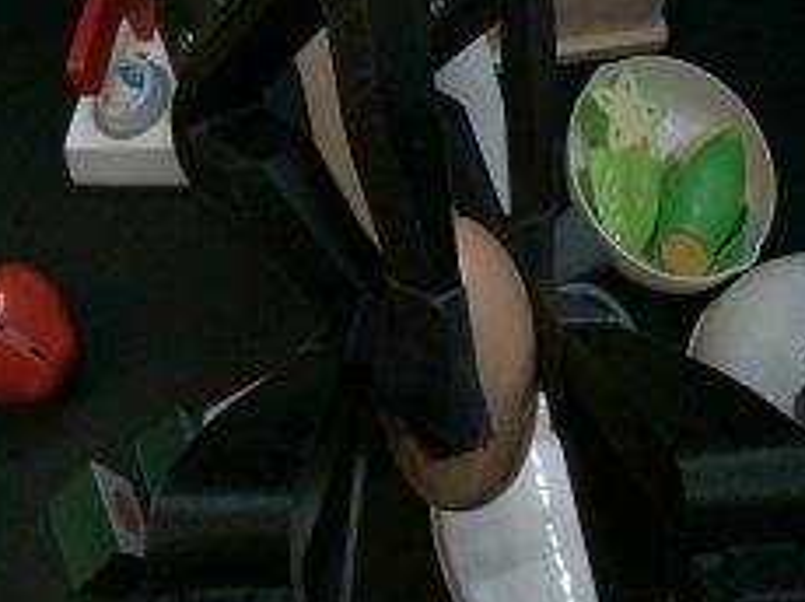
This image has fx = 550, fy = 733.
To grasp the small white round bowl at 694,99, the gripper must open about 111 mm.
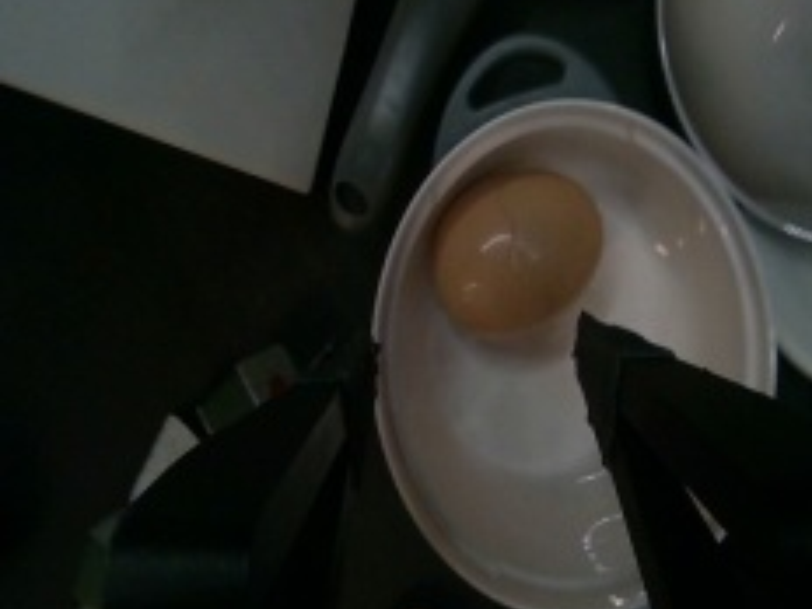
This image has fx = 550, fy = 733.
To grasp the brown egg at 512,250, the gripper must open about 55 mm.
